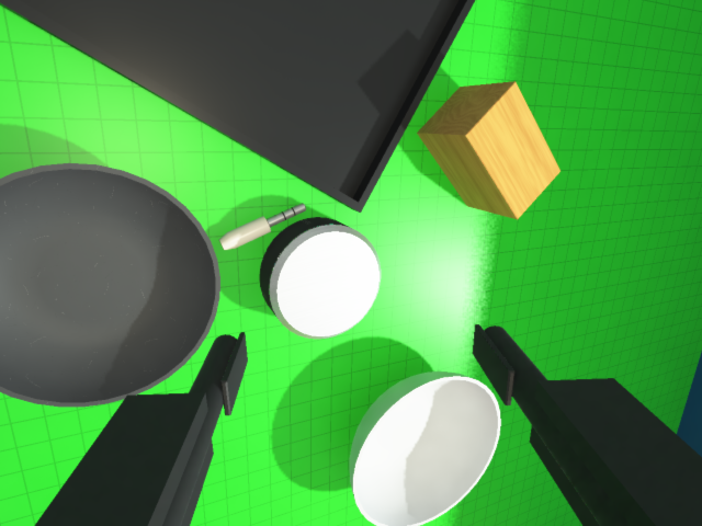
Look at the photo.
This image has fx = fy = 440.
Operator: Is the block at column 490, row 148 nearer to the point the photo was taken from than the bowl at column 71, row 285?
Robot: No
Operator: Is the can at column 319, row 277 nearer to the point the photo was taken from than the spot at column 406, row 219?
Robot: Yes
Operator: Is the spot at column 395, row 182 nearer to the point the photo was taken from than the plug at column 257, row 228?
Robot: No
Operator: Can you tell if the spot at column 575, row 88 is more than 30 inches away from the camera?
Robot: No
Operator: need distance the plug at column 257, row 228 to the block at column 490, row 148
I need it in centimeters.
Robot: 16.8 centimeters
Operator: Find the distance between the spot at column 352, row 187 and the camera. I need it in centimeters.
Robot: 32.8 centimeters
